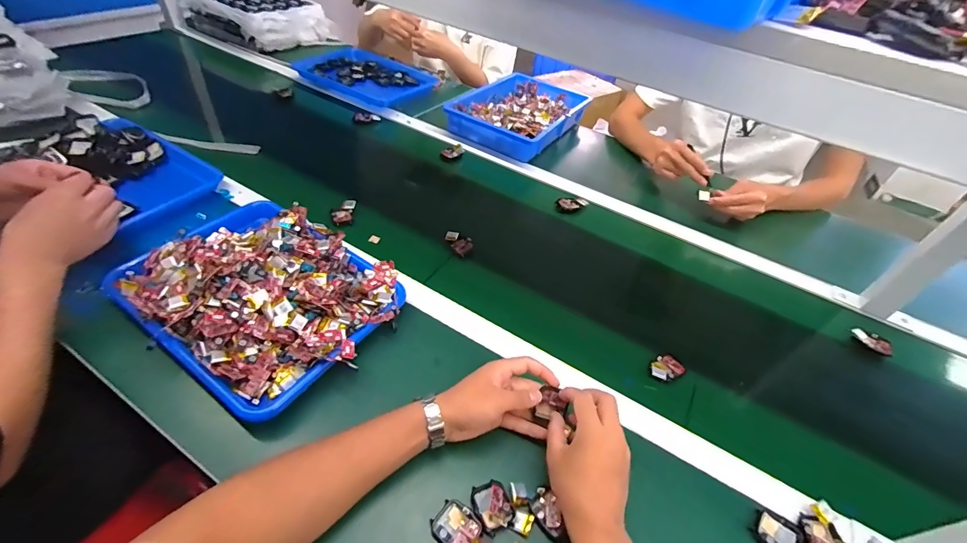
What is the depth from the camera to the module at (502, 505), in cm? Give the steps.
Opposite edges: (472, 508), (531, 508)
Real span across the line of sight ≈ 6.0 cm
Span in pixels = 531 − 472 = 59 px
Focal length ≈ 410 px
Distance from the camera = focal length × real span / span in pixels = 410 × 6.0 / 59 = 41.7 cm
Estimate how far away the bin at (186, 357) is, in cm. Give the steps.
Opposite edges: (242, 420), (398, 282)
Real span across the line of sight ≈ 27.9 cm
Span in pixels = √((398 − 242)² + (420 − 282)²) = 208 px
Distance from the camera = focal length × real span / span in pixels = 410 × 27.9 / 208 = 55.0 cm
